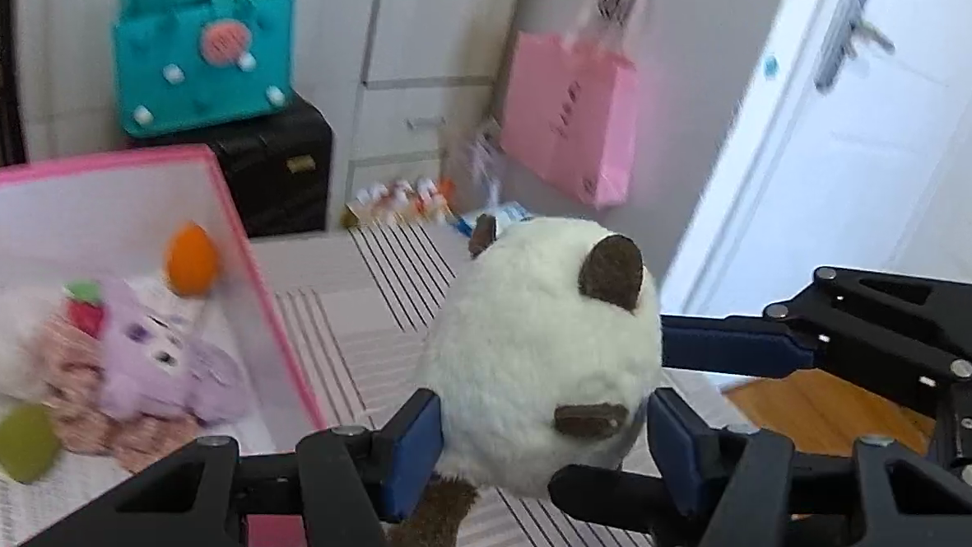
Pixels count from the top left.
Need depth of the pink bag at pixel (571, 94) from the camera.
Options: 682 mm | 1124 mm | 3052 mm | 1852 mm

1124 mm

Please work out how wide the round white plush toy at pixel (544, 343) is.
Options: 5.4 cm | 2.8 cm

5.4 cm

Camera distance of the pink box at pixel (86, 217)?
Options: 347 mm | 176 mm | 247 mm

347 mm

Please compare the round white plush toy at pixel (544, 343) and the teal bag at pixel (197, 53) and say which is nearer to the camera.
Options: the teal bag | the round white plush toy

the round white plush toy

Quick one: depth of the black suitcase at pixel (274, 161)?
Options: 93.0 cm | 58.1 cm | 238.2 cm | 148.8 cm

93.0 cm

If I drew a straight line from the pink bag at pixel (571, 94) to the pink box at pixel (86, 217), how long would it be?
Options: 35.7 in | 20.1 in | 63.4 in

35.7 in

